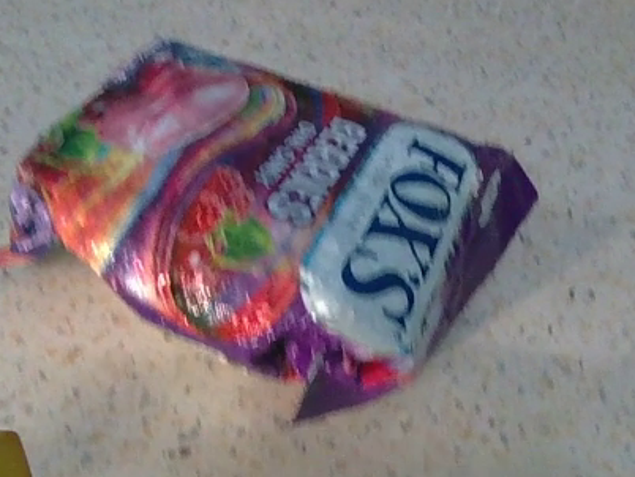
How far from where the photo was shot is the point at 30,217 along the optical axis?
0.17 meters

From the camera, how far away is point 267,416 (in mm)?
169

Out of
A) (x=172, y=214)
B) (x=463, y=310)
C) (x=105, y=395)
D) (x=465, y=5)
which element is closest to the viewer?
(x=172, y=214)

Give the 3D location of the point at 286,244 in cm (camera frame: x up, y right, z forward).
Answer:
(-0.1, -0.7, 14.7)

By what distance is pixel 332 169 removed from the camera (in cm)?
16.7

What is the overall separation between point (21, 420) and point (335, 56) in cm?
19.6

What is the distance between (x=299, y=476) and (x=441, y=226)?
0.07m

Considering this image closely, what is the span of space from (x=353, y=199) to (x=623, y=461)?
0.10m

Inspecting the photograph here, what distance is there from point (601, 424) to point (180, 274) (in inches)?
4.89

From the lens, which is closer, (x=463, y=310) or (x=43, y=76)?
(x=463, y=310)

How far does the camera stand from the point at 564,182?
23.6 cm

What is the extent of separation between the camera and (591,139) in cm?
25.3

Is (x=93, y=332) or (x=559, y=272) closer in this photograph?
(x=93, y=332)

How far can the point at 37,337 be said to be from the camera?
179 millimetres

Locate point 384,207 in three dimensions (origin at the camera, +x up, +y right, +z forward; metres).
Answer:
(0.008, 0.018, 0.162)

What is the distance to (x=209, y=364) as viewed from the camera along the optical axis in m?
0.18

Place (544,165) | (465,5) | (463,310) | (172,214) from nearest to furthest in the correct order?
(172,214) < (463,310) < (544,165) < (465,5)

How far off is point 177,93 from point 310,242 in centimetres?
6.6

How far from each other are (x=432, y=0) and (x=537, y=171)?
13.0 centimetres

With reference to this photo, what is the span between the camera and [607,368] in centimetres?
18.4

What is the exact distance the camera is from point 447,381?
17.9 cm

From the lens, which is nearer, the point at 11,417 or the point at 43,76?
the point at 11,417

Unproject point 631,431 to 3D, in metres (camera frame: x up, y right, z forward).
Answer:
(-0.055, 0.089, 0.173)
